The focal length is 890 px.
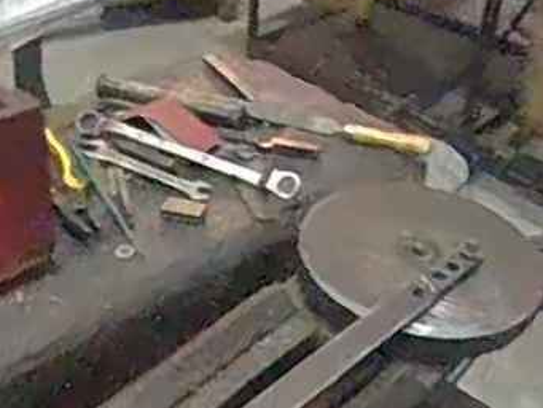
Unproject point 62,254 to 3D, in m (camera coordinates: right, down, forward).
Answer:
(-0.187, 0.045, 0.779)

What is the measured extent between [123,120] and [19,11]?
0.550 ft

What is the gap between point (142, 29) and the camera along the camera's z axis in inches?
44.15

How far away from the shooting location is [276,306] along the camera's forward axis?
718 mm

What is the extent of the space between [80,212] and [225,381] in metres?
0.238

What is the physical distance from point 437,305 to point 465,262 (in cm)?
5.7

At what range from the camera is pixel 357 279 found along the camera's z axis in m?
0.736

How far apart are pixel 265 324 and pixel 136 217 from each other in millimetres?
188

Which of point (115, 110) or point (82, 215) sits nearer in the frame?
point (82, 215)

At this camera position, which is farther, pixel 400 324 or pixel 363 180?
pixel 363 180

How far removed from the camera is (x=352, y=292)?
730mm

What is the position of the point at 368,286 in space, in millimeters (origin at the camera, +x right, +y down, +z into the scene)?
(74, 64, 727)

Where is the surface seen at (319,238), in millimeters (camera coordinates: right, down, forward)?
(38, 28, 767)

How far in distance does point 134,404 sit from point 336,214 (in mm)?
251

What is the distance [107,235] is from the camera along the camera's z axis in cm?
81.0

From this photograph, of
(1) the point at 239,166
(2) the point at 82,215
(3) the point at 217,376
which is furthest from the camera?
(1) the point at 239,166

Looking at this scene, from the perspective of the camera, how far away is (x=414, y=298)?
27.65 inches

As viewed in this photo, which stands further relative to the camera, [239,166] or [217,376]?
[239,166]

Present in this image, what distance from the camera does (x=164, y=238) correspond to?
2.691 feet

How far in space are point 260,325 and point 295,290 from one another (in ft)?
0.130

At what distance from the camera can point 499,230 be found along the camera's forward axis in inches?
31.64

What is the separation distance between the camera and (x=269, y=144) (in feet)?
3.081

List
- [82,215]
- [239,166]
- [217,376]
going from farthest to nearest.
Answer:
[239,166] > [82,215] > [217,376]
